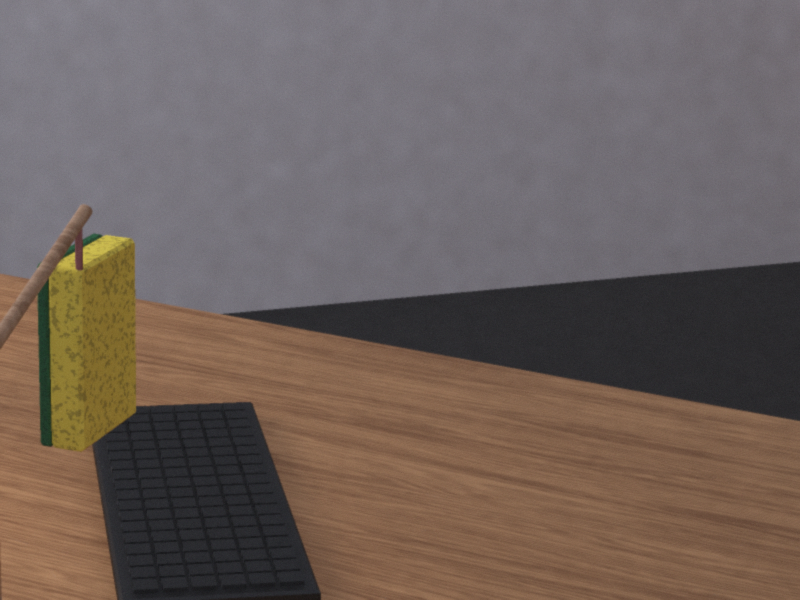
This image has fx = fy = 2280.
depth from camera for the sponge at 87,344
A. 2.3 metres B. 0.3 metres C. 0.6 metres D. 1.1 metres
D. 1.1 metres

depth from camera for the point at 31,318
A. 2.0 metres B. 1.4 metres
A. 2.0 metres

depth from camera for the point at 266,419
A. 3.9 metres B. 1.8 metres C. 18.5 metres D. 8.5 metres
B. 1.8 metres

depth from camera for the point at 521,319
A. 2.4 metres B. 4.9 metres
B. 4.9 metres

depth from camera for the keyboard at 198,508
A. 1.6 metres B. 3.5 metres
A. 1.6 metres

